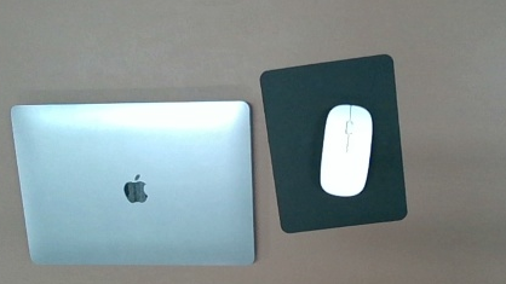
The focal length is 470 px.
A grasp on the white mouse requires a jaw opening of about 2.2 inches.
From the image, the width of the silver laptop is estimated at 8.3 inches.
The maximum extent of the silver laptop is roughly 12.0 inches.
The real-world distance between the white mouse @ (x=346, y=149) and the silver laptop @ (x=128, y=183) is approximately 11.0 inches.
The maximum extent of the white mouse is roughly 4.4 inches.
